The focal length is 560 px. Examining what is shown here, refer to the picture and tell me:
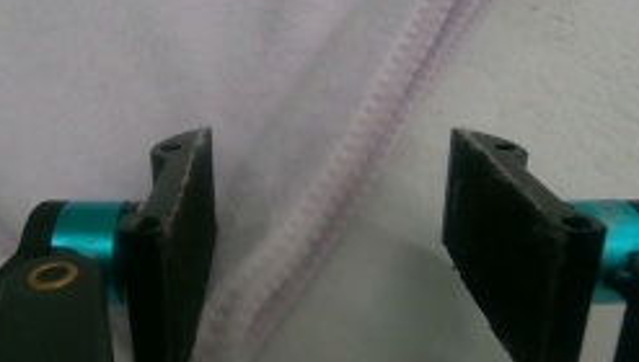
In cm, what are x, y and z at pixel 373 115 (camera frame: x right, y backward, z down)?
(1.2, -12.7, -1.5)

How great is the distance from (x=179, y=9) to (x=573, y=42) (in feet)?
0.318

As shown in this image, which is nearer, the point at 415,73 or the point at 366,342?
the point at 366,342

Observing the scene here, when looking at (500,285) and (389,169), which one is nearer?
(500,285)

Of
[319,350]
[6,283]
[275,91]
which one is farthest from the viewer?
[275,91]

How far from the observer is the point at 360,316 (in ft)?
0.351

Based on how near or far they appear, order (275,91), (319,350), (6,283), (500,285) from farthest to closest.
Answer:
(275,91) > (319,350) > (500,285) > (6,283)

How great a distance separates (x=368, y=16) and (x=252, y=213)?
59 mm

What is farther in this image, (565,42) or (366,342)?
(565,42)

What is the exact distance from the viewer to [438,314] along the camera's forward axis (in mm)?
107

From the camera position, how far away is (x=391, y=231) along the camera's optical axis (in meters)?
0.114

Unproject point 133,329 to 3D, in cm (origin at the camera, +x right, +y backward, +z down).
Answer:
(-2.3, -6.8, 1.8)

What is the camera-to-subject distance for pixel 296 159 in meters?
0.122

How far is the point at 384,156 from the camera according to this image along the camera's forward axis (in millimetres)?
122

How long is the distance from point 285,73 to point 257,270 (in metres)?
0.048

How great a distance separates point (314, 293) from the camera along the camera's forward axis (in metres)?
0.109

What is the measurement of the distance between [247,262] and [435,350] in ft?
0.127

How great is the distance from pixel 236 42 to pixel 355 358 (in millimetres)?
79

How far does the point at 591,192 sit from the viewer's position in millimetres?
118

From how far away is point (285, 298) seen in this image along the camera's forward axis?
108 millimetres

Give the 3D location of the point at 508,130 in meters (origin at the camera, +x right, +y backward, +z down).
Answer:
(0.041, -0.125, -0.011)

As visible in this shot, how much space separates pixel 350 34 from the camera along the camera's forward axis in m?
0.138
